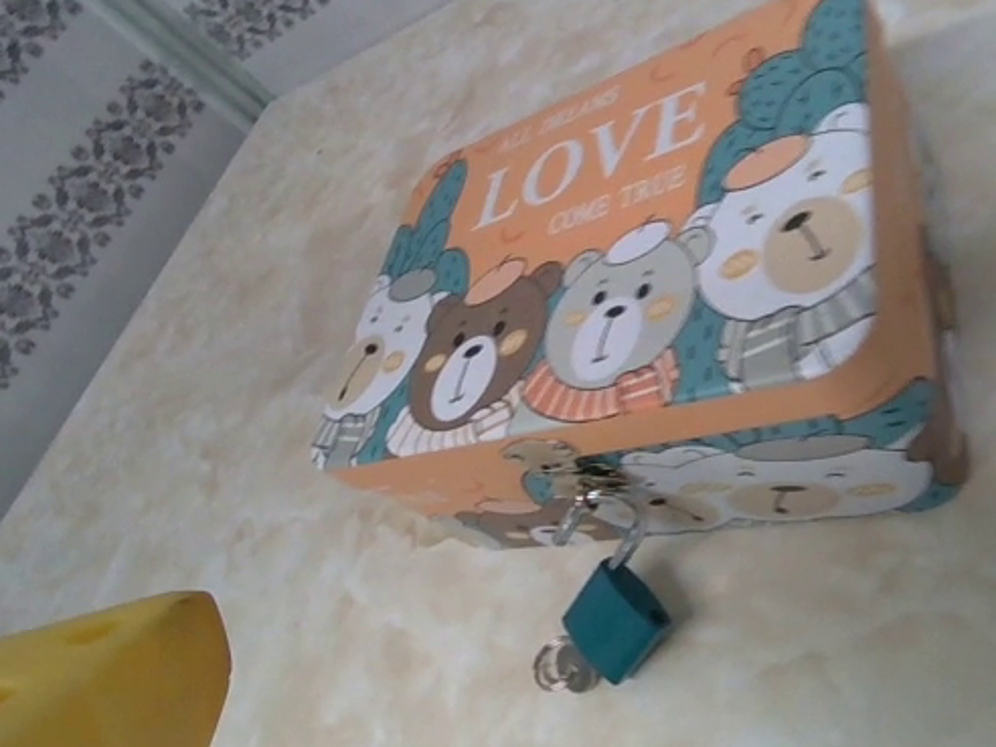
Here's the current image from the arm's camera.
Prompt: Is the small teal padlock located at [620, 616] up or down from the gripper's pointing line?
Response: down

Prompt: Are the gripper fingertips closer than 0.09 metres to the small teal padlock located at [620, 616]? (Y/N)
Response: N

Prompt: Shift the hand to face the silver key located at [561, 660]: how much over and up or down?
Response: left 0.016 metres / down 0.117 metres

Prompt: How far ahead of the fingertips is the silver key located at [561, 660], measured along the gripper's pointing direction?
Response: 0.099 metres

